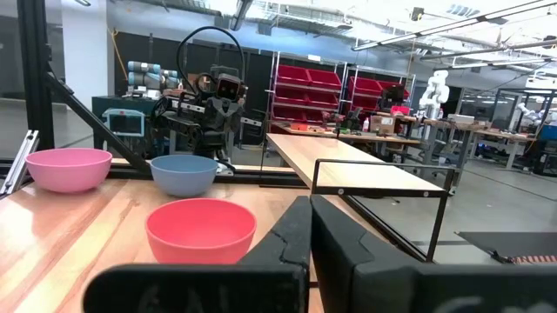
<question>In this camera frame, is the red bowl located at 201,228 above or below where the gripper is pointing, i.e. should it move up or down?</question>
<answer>down</answer>
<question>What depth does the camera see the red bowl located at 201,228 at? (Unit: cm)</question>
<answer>44.6</answer>
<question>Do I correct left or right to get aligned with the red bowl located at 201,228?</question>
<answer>left</answer>
